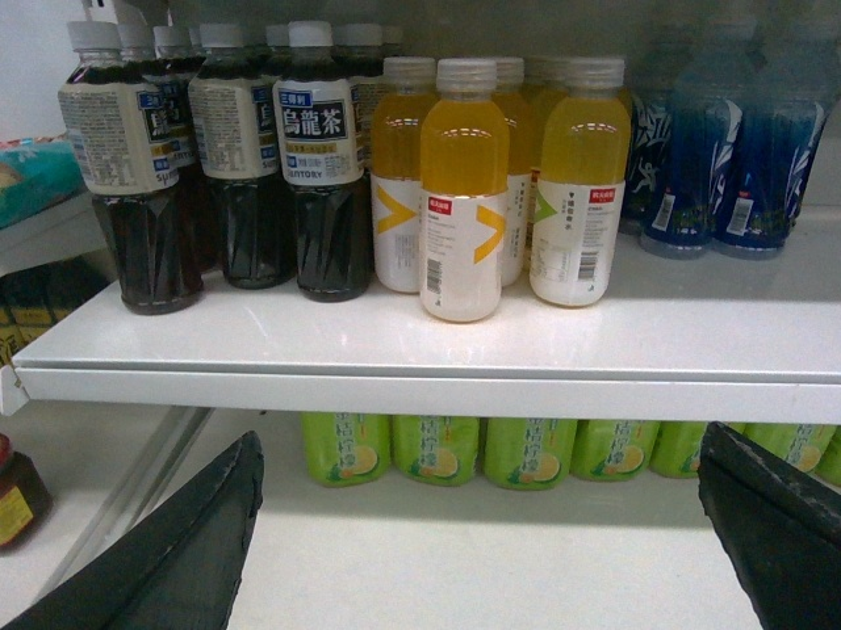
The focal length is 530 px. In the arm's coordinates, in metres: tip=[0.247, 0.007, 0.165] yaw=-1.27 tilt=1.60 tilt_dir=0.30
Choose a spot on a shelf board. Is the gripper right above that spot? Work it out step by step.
Shelf board: pixel (714, 337)
Spot straight below the gripper: below the picture
Gap right in the picture ≈ 0.207 m
Gap up in the picture ≈ 0.271 m
Picture right, in the arm's axes = (cos(yaw), sin(yaw)) = (cos(-1.27), sin(-1.27)) = (0.296, -0.955)
Picture up, in the arm's axes = (-sin(yaw), cos(yaw)) = (0.955, 0.296)
Move = gap right × picture right + gap up × picture up = 0.207 × (0.296, -0.955) + 0.271 × (0.955, 0.296) = (0.320, -0.117) m
Target = tip + move = (0.247, 0.007) + (0.320, -0.117) = (0.567, -0.110) m
Distance to move = √(0.320² + (-0.117)²) = 0.341 m
Lined up (within 0.02 m)? 0.341 ≥ 0.02, so no
